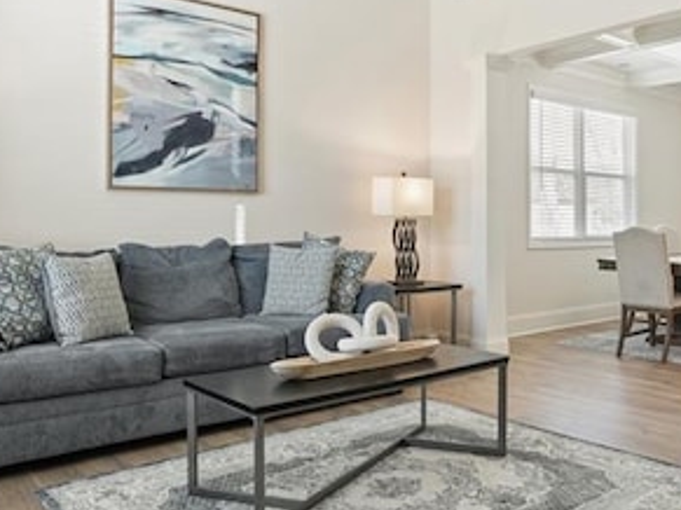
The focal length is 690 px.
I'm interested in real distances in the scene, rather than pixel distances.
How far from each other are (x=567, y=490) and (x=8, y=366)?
2.25m

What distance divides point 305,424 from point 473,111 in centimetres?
274

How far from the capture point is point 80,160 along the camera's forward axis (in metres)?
4.25

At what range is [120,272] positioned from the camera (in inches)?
160

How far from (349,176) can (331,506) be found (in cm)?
303

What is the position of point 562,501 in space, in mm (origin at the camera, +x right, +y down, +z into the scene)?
(796, 885, 2385)

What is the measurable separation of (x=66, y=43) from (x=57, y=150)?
596 mm

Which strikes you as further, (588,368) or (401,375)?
(588,368)

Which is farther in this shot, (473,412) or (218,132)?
(218,132)

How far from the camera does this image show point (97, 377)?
3.24 m

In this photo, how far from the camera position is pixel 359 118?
17.0 ft

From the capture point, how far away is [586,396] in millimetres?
3835

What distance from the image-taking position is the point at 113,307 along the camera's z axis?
361cm

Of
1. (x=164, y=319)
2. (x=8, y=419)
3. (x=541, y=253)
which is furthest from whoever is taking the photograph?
(x=541, y=253)

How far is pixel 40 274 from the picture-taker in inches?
142

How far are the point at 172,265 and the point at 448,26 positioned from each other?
2.80 metres

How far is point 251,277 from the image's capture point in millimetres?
4414

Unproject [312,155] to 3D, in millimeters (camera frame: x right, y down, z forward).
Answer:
(-159, -699, 5007)

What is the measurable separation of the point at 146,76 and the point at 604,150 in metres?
4.77

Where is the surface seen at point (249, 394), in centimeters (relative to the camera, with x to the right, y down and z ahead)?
(-28, 46, 245)

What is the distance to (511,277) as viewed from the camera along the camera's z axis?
620cm

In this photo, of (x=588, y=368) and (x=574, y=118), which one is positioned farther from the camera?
(x=574, y=118)

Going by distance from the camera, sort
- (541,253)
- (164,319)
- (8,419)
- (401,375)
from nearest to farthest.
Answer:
(401,375)
(8,419)
(164,319)
(541,253)
